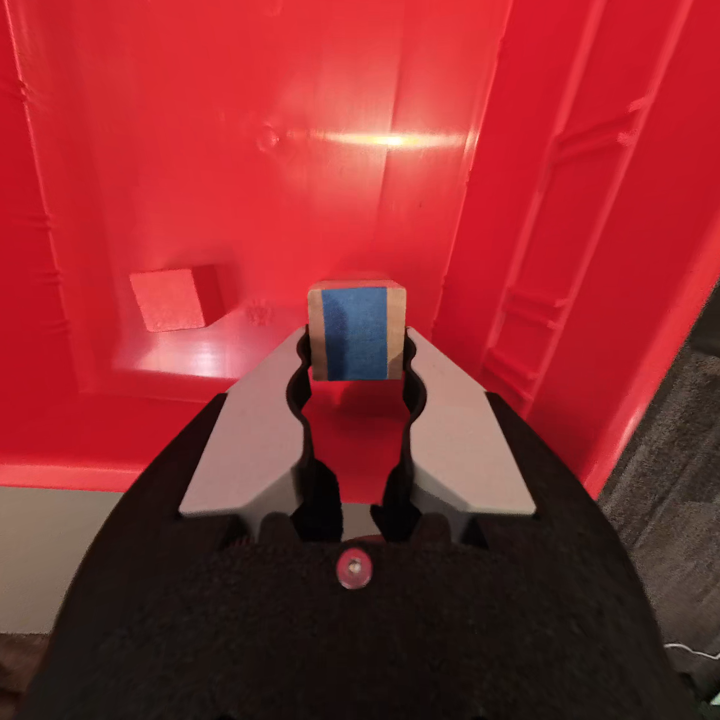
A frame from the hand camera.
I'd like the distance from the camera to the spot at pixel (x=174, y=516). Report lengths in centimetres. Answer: about 6.1 cm
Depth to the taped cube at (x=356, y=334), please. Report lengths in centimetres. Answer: about 12.2 cm
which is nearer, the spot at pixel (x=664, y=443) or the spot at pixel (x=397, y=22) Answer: the spot at pixel (x=397, y=22)
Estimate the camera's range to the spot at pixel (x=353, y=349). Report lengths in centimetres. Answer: about 12.4 cm
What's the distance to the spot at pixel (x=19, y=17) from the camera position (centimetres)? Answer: about 11.0 cm
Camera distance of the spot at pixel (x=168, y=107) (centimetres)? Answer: about 12.3 cm
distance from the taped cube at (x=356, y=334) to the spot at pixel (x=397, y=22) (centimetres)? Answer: about 12.4 cm
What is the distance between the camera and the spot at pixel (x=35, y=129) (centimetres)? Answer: about 12.2 cm
